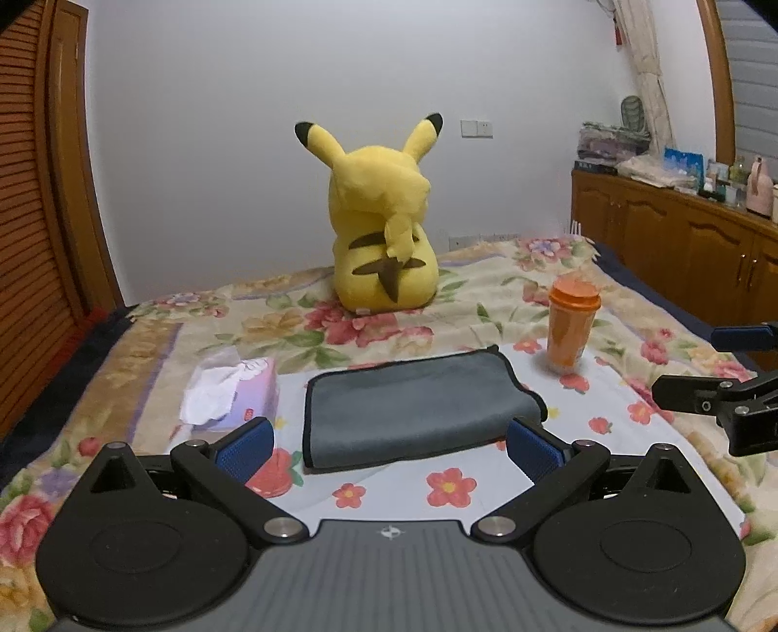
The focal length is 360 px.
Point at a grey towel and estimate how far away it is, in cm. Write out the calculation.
Pixel: (414, 409)
Edge pixels: (303, 427), (529, 390)
Size in the image = sqrt((529 - 303)^2 + (427 - 390)^2) = 229 px
Actual size: about 29.3 cm
Depth = focal length * actual size / size in the image = 360 * 29.3 / 229 = 46.1 cm
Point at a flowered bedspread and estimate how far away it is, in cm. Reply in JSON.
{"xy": [492, 292], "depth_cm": 82.0}
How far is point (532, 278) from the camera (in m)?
0.893
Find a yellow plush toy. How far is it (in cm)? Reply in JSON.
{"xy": [384, 257], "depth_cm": 69.4}
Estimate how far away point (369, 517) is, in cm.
32.9
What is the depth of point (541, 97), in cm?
146.8
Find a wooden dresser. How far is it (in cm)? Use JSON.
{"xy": [687, 237], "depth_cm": 103.4}
